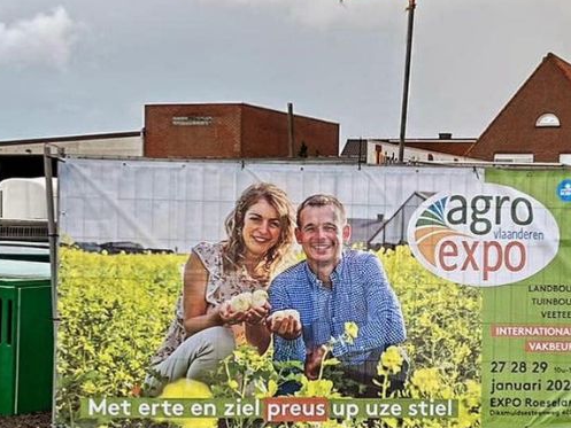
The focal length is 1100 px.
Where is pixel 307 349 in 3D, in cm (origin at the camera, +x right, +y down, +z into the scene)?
(15, 91, 739)

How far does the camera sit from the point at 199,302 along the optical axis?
24.2ft

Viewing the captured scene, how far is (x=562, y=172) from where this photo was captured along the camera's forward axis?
743cm

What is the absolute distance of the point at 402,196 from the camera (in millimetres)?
7391

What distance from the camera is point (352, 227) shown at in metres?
7.37

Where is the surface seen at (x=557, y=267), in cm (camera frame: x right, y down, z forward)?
(187, 37, 746)

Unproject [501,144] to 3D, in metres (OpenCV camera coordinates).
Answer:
(12.32, -4.01, 62.59)

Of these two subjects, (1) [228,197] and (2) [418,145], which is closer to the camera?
(1) [228,197]

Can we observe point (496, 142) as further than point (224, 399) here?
Yes

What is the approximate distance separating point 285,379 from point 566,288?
2031mm

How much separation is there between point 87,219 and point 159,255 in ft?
1.70

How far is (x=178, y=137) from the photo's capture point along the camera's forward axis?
61987mm

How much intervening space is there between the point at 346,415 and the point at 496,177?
6.28ft

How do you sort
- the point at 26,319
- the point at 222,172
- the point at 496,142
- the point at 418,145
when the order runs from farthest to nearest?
the point at 418,145, the point at 496,142, the point at 26,319, the point at 222,172

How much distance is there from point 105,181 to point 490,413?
3.03 m

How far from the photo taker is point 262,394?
7.36 m

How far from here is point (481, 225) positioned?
742 centimetres

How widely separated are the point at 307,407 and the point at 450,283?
4.21 ft

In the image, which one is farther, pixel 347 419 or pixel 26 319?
pixel 26 319

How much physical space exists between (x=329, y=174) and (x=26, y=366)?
3687 millimetres

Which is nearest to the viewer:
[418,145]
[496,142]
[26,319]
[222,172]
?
[222,172]

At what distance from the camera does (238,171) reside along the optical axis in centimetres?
735

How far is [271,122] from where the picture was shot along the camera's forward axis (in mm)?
64923
